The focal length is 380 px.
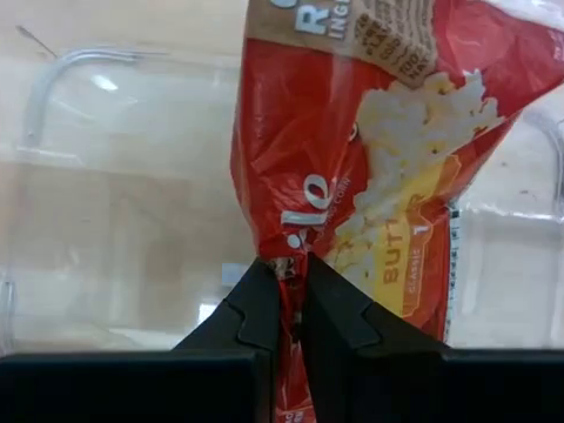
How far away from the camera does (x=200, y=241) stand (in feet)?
0.526

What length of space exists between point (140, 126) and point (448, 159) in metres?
0.121

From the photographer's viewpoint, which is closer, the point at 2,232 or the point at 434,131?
the point at 434,131

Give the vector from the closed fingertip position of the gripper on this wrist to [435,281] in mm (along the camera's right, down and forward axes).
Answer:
(47, 6, 20)

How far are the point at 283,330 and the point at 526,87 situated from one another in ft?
0.294

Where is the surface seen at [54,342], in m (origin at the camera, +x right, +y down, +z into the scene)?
(-0.097, 0.056, 0.157)

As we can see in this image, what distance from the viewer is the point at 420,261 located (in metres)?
0.122

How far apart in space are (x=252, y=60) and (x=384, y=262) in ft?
0.230

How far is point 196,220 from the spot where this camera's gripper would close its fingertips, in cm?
6.6

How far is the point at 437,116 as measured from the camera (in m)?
0.100

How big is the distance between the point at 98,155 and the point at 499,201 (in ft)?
0.573

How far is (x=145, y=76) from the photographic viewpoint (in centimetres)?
16.1

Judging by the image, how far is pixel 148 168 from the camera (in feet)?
0.525

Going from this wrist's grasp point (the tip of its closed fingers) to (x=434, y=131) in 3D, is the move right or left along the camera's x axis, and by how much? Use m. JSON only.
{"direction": "right", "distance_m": 0.036}

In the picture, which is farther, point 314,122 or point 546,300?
point 546,300

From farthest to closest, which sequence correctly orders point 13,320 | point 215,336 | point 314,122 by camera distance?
point 13,320
point 314,122
point 215,336

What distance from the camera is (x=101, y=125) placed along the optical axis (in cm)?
15.9

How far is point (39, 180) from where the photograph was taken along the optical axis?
159 mm

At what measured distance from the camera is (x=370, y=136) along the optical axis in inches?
3.84

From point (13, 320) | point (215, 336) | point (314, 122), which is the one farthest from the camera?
point (13, 320)

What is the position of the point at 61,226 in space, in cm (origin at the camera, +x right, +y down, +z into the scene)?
(-9.5, 0.6, 15.9)

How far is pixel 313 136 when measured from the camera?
8.6cm

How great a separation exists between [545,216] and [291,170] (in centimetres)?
14.1

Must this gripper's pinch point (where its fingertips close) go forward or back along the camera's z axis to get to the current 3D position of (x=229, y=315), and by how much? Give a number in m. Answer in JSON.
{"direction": "back", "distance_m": 0.041}

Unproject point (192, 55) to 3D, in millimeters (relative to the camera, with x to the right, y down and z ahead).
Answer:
(-39, -67, 161)

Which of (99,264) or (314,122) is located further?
(99,264)
